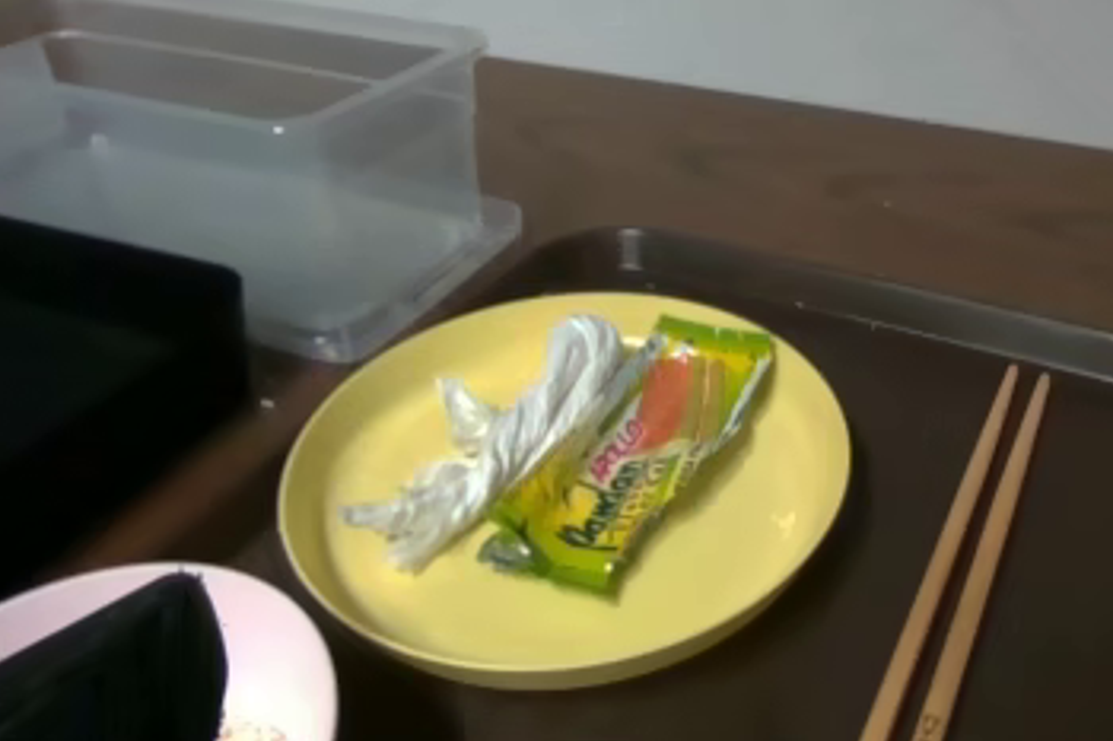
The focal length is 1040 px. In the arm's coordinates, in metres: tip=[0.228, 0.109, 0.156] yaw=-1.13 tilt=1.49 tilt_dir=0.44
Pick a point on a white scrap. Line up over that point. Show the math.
White scrap: pixel (465, 456)
Spot straight below the gripper: below the picture
Error right in the picture ≈ -0.093 m
Error up in the picture ≈ 0.220 m
Picture right, in the arm's axes = (cos(yaw), sin(yaw)) = (cos(-1.13), sin(-1.13)) = (0.427, -0.904)
Picture up, in the arm's axes = (-sin(yaw), cos(yaw)) = (0.904, 0.427)
Move = error right * picture right + error up * picture up = -0.093 * (0.427, -0.904) + 0.220 * (0.904, 0.427) = (0.159, 0.178) m
Goal = tip + move = (0.228, 0.109) + (0.159, 0.178) = (0.387, 0.287) m
Distance to move = sqrt(0.159^2 + 0.178^2) = 0.239 m
Lined up before moving (within 0.02 m)? 0.239 >= 0.02, so no
